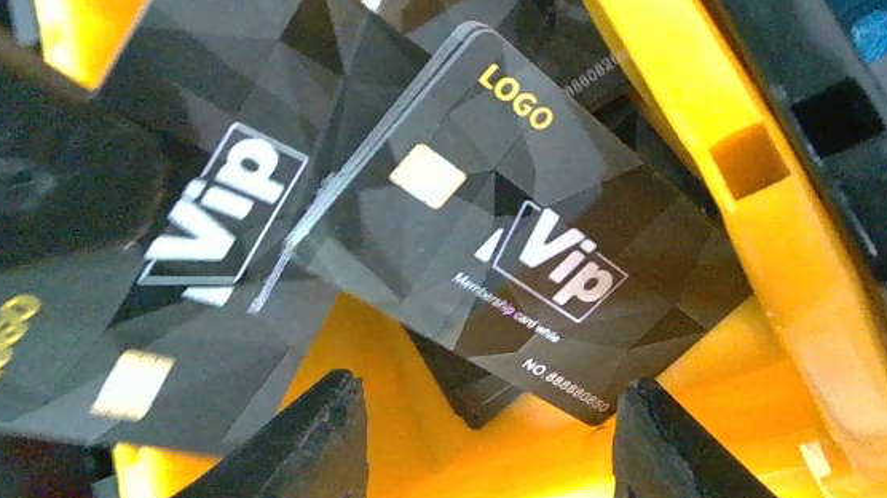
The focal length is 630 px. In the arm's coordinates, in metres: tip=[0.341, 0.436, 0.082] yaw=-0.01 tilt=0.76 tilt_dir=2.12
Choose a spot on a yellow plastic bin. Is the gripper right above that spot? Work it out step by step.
Yellow plastic bin: at (517, 484)
Where the gripper would land: (591, 363)
Gap right in the image ≈ -0.012 m
Gap up in the image ≈ -0.023 m
Image right, in the arm's axes = (cos(yaw), sin(yaw)) = (cos(-0.01), sin(-0.01)) = (1.000, -0.010)
Image up, in the arm's axes = (-sin(yaw), cos(yaw)) = (0.010, 1.000)
Move = gap right × image right + gap up × image up = -0.012 × (1.000, -0.010) + (-0.023) × (0.010, 1.000) = (-0.012, -0.023) m
Goal = tip + move = (0.341, 0.436) + (-0.012, -0.023) = (0.329, 0.413) m
Length of the move = √((-0.012)² + (-0.023)²) = 0.026 m
Lined up (within 0.02 m)? 0.026 ≥ 0.02, so no
